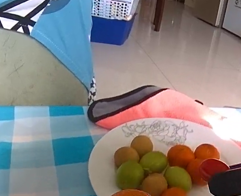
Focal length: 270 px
Point (15, 139) has a depth from the camera of 0.354 m.
The distance from the camera to the blue checked tablecloth @ (7, 167) is 0.301 m.
Measured point to point, point (131, 93) and the blue checked tablecloth @ (7, 167) are 0.232 m apart.
The distance separating point (223, 29) and point (139, 94) is roughly 2.916 m.
The camera's distance to point (230, 59) is greater than its distance to point (139, 94) by 1.500 m.
In this image, the depth of point (162, 54) is roughly 1.793 m.
